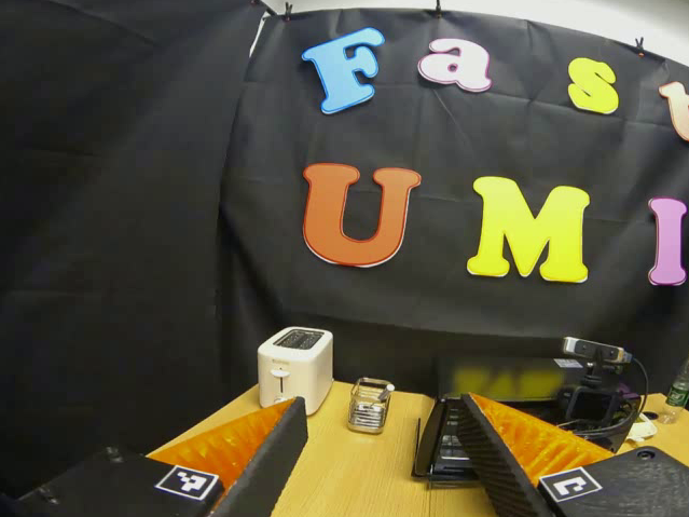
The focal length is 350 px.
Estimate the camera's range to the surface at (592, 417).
Approximately 32.1 centimetres.
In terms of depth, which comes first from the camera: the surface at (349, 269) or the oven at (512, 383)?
The oven at (512, 383).
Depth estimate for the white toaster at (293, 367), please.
Approximately 57.5 centimetres.
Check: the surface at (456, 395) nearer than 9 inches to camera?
No.
